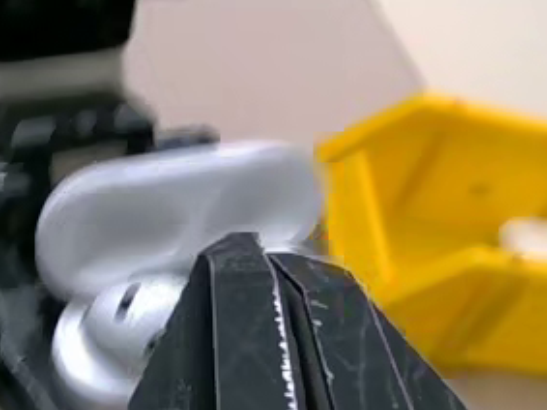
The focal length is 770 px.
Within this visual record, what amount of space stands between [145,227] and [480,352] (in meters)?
0.246

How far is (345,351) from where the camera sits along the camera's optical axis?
0.231ft

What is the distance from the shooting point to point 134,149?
0.639ft

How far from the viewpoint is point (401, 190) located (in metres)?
0.408

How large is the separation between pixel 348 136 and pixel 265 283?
317mm

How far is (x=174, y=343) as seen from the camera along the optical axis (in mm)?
72

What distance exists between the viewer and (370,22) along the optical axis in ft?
1.974

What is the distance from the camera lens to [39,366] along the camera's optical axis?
0.148 meters

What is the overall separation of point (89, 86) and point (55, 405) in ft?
0.308

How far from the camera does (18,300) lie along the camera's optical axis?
163mm

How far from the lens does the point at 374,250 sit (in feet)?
1.105

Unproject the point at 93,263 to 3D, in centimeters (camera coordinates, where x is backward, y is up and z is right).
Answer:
(-14.3, -1.1, -3.5)

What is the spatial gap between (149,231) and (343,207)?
0.230 m

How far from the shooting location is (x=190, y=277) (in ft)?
0.262

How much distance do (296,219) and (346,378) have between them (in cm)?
9.5

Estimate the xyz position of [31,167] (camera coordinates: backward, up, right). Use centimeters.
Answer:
(-18.3, 0.9, -6.0)

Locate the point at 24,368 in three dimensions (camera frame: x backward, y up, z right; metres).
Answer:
(-0.149, -0.033, -0.050)

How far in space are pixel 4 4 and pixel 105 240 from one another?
0.232 feet
